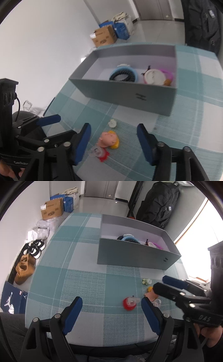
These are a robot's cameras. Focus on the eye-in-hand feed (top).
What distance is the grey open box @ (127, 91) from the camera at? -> Maybe 4.7 inches.
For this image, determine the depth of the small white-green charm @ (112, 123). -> About 5.6 inches from the camera.
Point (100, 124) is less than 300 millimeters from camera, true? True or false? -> True
